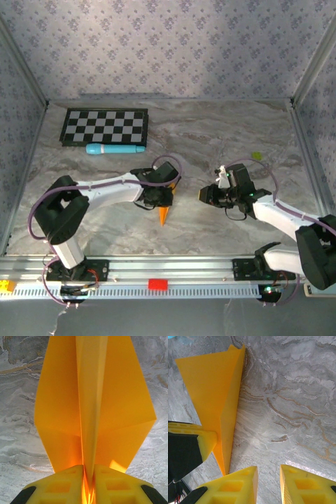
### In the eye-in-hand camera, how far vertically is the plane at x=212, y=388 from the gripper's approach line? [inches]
1.3 inches up

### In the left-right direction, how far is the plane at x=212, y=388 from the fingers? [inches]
2.9 inches to the left

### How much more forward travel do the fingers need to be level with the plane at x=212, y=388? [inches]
4.4 inches

